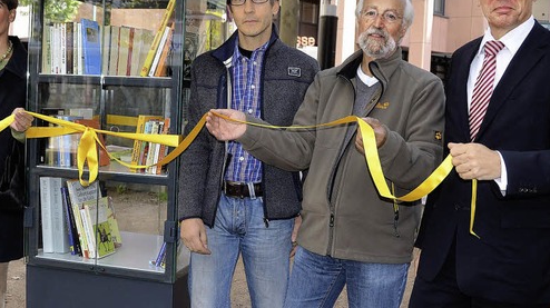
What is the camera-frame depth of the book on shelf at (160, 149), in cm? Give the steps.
Edges: (167, 118), (153, 174)
Actual size across the view ≈ 32.5 cm
Size in the image = √((167 − 153)² + (174 − 118)²) = 58 px
Focal length ≈ 630 px
Depth = focal length × actual size ÷ size in the image = 630 × 32.5 ÷ 58 = 353.0 cm
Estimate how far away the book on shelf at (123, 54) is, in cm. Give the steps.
Edges: (125, 27), (122, 75)
Actual size across the view ≈ 28.6 cm
Size in the image = √((125 − 122)² + (75 − 27)²) = 48 px
Depth = focal length × actual size ÷ size in the image = 630 × 28.6 ÷ 48 = 375.4 cm
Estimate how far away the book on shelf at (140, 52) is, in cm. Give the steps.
Edges: (143, 28), (139, 76)
Actual size across the view ≈ 27.7 cm
Size in the image = √((143 − 139)² + (76 − 28)²) = 48 px
Depth = focal length × actual size ÷ size in the image = 630 × 27.7 ÷ 48 = 363.6 cm
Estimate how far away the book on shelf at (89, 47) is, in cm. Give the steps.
Edges: (89, 19), (92, 75)
Actual size across the view ≈ 32.8 cm
Size in the image = √((92 − 89)² + (75 − 19)²) = 56 px
Depth = focal length × actual size ÷ size in the image = 630 × 32.8 ÷ 56 = 369.0 cm
